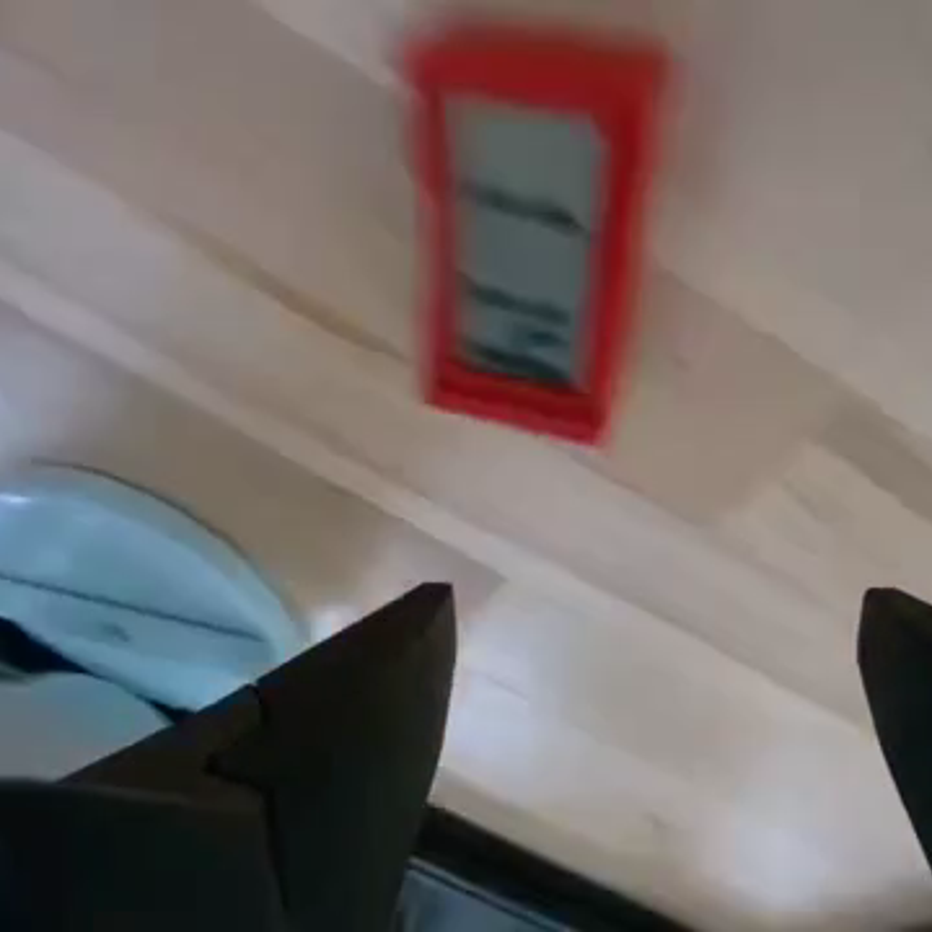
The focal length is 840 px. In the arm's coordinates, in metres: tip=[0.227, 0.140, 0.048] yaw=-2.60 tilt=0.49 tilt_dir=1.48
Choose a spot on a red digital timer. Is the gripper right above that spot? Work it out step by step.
Red digital timer: pixel (537, 99)
Spot straight below the gripper: (731, 376)
Gap right in the picture ≈ -0.028 m
Gap up in the picture ≈ 0.050 m
Picture right, in the arm's axes = (cos(yaw), sin(yaw)) = (cos(-2.60), sin(-2.60)) = (-0.857, -0.516)
Picture up, in the arm's axes = (-sin(yaw), cos(yaw)) = (0.516, -0.857)
Move = gap right · picture right + gap up · picture up = -0.028 · (-0.857, -0.516) + 0.050 · (0.516, -0.857) = (0.050, -0.028) m
Goal = tip + move = (0.227, 0.140) + (0.050, -0.028) = (0.277, 0.112) m
Length of the move = √(0.050² + (-0.028)²) = 0.057 m
Lined up (within 0.02 m)? 0.057 ≥ 0.02, so no
